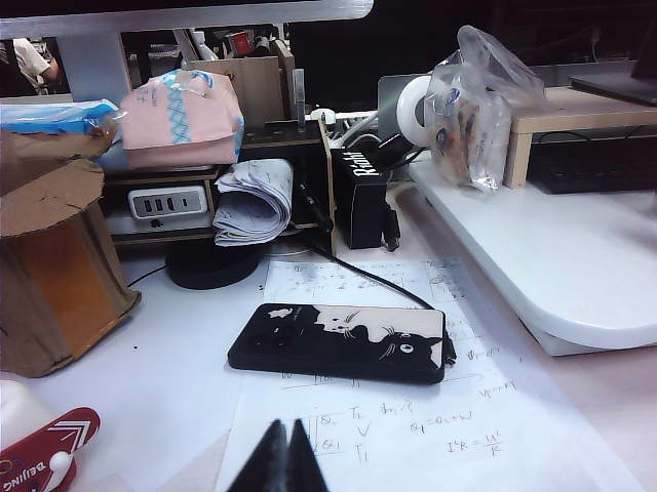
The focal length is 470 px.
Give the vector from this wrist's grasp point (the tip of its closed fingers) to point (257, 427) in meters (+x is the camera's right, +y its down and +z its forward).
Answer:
(-0.043, 0.086, 0.219)

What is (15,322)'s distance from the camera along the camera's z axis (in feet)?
1.14

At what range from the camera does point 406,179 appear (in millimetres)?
759

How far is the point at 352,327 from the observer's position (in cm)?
38.7

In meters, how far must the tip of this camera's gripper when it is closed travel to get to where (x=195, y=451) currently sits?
0.24

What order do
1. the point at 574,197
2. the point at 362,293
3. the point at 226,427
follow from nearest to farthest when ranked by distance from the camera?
the point at 226,427, the point at 362,293, the point at 574,197

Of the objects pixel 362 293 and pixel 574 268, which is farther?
pixel 362 293

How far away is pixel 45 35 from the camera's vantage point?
1.560ft

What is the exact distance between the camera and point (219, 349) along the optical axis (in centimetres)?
39.2

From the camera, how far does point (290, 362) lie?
0.36m

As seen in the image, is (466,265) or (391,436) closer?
(391,436)

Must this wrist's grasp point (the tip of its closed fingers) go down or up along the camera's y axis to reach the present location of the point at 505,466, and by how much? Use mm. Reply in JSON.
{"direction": "down", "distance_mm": 96}

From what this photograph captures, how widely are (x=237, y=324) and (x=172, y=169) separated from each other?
173 millimetres

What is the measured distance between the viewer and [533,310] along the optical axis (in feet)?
1.12

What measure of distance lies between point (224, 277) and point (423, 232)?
0.25m

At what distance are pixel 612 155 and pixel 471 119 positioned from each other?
196 mm

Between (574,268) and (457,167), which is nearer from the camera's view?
(574,268)

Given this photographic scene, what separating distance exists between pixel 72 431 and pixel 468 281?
0.36 meters

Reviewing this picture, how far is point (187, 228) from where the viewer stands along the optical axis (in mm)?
501

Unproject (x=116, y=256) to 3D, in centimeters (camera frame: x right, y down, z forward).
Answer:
(-19.4, 1.1, 41.7)

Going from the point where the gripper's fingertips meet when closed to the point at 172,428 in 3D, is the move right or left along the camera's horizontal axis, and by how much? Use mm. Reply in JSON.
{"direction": "left", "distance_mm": 100}

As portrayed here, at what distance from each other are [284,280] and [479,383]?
22.6 centimetres

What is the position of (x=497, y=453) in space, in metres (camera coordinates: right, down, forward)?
(0.100, 0.129, 0.288)

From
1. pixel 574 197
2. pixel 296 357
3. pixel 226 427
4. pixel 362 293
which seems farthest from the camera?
pixel 574 197

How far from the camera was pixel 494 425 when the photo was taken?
30.8cm

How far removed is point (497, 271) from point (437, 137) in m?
0.21

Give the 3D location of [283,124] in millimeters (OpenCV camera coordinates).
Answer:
(-69, -164, 635)
